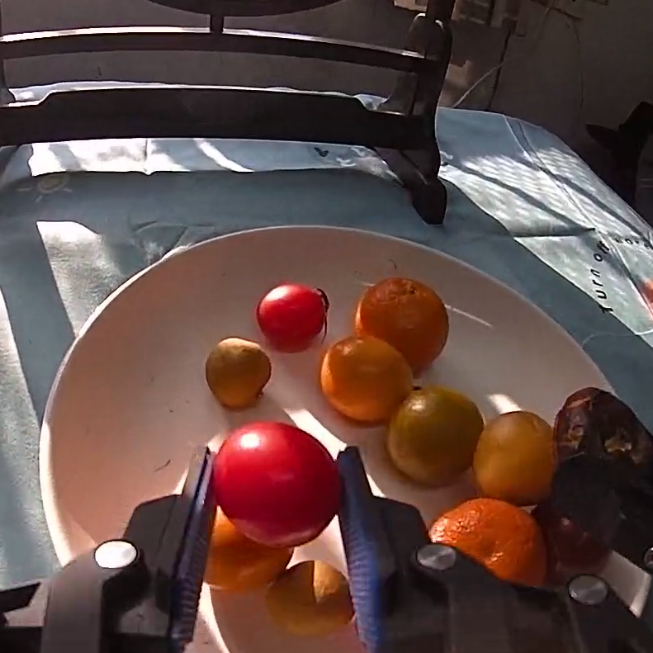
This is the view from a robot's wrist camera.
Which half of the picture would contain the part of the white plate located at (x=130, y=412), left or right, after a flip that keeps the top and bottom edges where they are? Right.
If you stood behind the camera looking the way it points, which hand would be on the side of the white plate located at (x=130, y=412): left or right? Left.
